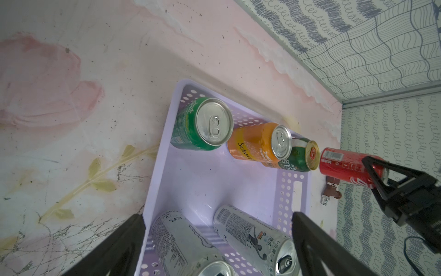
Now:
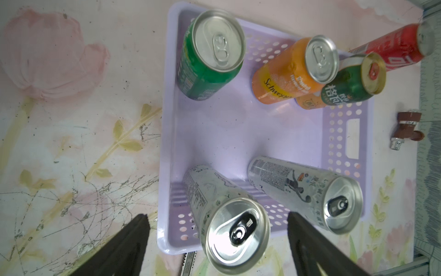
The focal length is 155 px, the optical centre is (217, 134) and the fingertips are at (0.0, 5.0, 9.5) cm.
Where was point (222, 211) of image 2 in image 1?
[201, 273]
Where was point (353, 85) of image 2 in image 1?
[300, 159]
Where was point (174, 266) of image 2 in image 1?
out of view
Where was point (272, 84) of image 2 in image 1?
[244, 148]
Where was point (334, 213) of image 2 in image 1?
[282, 270]
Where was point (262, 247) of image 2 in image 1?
out of view
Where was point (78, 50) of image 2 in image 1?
[72, 83]
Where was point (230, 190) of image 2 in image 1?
[208, 252]
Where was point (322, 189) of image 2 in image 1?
[275, 249]
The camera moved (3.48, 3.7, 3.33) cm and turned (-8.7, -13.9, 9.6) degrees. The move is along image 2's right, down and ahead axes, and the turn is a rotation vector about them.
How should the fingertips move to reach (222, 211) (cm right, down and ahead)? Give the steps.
In image 1: (201, 273)
Lens distortion: small
Without the rotation = (201, 273) rotated by (8.7, 13.9, -9.6) degrees = (258, 235)
Shift in x = 258 − 222 = 36 px
Pixels from centre = 258 − 217 = 41 px
Depth = (focal length × move right − pixels from centre × move ahead) / shift = (155 × 3.48 − 41 × 3.33) / 36 = (539.4 − 136.53) / 36 = 402.87 / 36 = 11.2 cm
Right of the camera ≈ 0.3 cm
Down from the camera ≈ 5.2 cm
Offset = (right, down, depth) − fingertips = (0.3, 5.2, 11.2) − (0.0, 5.0, 9.5) = (0.3, 0.2, 1.7) cm
Between the fingers? maybe
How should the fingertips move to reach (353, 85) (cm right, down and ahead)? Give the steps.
In image 1: (300, 159)
Lens distortion: small, but non-square pixels can throw off triangulation
Estimated depth ≈ 21.7 cm
Right of the camera ≈ 19.1 cm
Down from the camera ≈ -6.5 cm
Offset = (right, down, depth) − fingertips = (19.1, -6.5, 21.7) − (0.0, 5.0, 9.5) = (19.1, -11.5, 12.2) cm
Between the fingers? no
